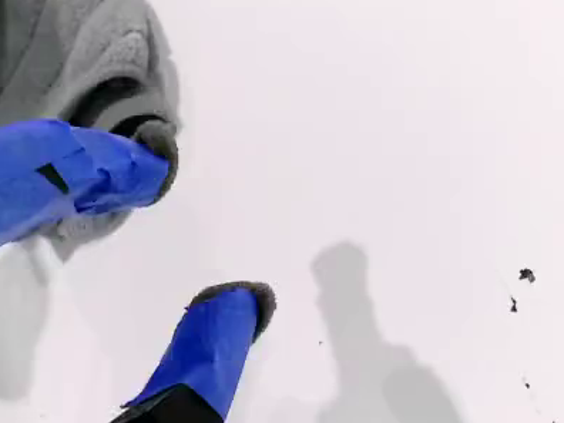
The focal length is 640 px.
> Which lies at a shorter distance from the camera: the spot at [322, 245] or the towel at [20, 10]?
The spot at [322, 245]
> I want the one farther from the camera, the spot at [282, 245] or the spot at [17, 39].
The spot at [17, 39]
> The spot at [148, 351] is less than 6 inches from camera, true? Answer yes or no.
No
> How far from the camera would you say the spot at [286, 316] is?
8.4 inches
> Less than 18 inches from the camera: is that where the spot at [143, 227] is? Answer yes or no.
Yes
> How far does the camera sit from the spot at [466, 398]?
7.1 inches
> how far between the spot at [17, 39] and the towel at [20, 10]
0.4 inches
> What's the spatial distance between the spot at [466, 398] and the spot at [282, 245]?
3.0 inches
